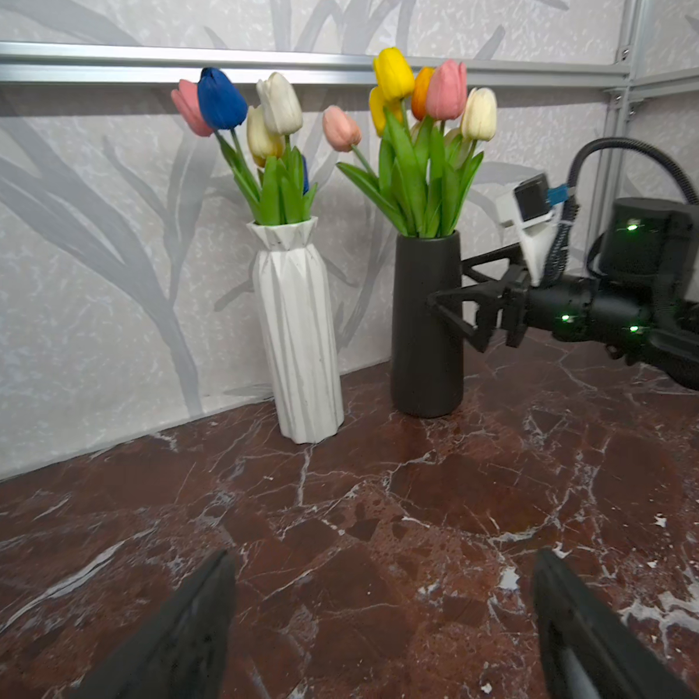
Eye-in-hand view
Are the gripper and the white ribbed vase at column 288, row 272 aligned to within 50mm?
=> No.
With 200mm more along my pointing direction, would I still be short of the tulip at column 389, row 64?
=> Yes.
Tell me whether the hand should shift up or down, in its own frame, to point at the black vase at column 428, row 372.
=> Down.
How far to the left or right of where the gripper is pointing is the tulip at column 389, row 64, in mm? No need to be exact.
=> Right: 13mm.
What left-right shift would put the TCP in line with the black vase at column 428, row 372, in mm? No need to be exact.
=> Right: 62mm.
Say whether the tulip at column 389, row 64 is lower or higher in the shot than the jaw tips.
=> Higher.
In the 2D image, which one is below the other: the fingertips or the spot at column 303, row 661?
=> The spot at column 303, row 661.
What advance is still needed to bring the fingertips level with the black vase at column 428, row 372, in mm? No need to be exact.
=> Approximately 357mm.
